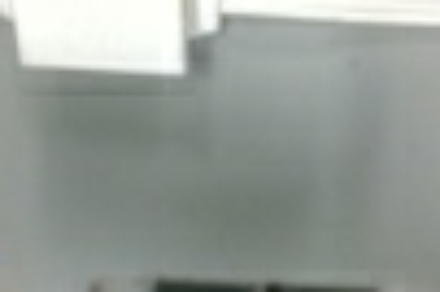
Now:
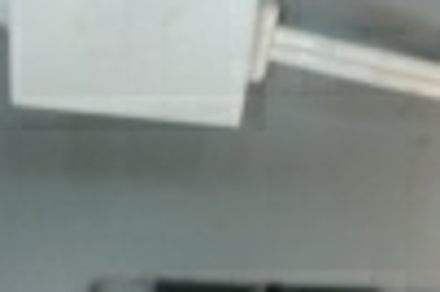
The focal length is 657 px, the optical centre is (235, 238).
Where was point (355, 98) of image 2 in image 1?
[294, 38]
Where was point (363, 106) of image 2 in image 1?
[302, 44]
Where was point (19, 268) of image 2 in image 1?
[49, 235]
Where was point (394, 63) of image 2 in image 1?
[316, 0]
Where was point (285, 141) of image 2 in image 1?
[246, 85]
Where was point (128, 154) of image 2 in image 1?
[123, 119]
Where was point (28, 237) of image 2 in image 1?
[53, 206]
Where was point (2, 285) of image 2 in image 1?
[37, 253]
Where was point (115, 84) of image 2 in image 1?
[103, 44]
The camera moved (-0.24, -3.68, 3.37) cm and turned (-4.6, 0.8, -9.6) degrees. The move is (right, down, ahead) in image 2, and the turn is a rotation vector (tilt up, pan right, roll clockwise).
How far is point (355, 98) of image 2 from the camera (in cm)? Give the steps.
Same point in image 1: (294, 38)
Lens distortion: small
Corrected for the turn = (294, 38) rotated by (4.6, -0.8, 9.6) degrees = (324, -8)
Parallax in y = -8 - 98 = -106 px
Pixels from centre = -8 - 238 = -246 px
Depth = (focal length * move down - pixels from centre * move ahead) / parallax = (657 * (-3.68) - (-246) * 3.37) / (-106) = (-2417.76 - (-829.02)) / (-106) = -1588.74 / (-106) = 15.0 cm
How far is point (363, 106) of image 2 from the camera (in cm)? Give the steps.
Same point in image 1: (302, 44)
Lens distortion: small
Corrected for the turn = (302, 44) rotated by (4.6, -0.8, 9.6) degrees = (331, -1)
Parallax in y = -1 - 106 = -107 px
Pixels from centre = -1 - 238 = -239 px
Depth = (focal length * move down - pixels from centre * move ahead) / parallax = (657 * (-3.68) - (-239) * 3.37) / (-107) = (-2417.76 - (-805.43)) / (-107) = -1612.33 / (-107) = 15.1 cm
